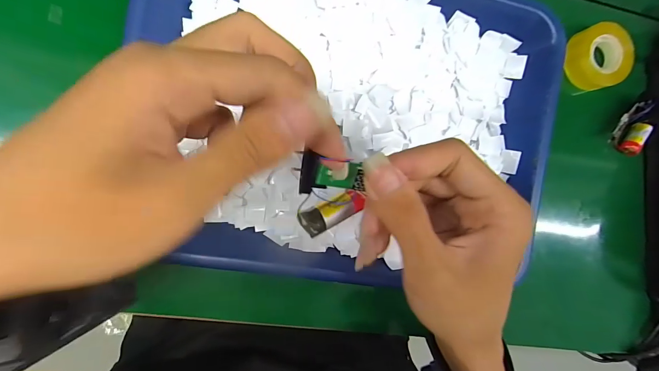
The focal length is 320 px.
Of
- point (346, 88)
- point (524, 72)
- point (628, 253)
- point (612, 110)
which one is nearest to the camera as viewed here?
point (346, 88)

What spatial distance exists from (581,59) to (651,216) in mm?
178

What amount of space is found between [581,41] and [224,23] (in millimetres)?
333

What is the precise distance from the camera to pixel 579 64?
302mm

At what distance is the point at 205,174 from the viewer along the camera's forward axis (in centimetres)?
10.3

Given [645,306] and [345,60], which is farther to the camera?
[645,306]

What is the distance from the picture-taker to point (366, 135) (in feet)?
0.827

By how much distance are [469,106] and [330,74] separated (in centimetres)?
12.4

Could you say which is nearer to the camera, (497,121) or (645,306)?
(497,121)

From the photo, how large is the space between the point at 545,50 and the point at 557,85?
0.032 meters

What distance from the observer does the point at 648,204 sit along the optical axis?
1.082 ft

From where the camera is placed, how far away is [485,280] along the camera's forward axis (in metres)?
0.156

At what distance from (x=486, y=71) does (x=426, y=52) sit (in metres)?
0.065

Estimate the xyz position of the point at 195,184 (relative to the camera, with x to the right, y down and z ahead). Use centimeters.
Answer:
(-4.3, 0.0, 10.3)

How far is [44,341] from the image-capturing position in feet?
0.450

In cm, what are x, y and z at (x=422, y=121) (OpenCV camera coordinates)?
(7.4, -5.1, 25.8)

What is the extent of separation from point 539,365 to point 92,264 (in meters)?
1.568

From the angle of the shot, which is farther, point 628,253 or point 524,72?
point 628,253

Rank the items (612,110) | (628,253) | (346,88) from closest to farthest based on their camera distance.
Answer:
1. (346,88)
2. (612,110)
3. (628,253)

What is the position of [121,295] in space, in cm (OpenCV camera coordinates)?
(-10.1, 5.4, 15.8)

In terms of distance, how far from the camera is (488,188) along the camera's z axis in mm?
149

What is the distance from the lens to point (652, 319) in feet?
1.117

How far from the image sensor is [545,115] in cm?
27.2
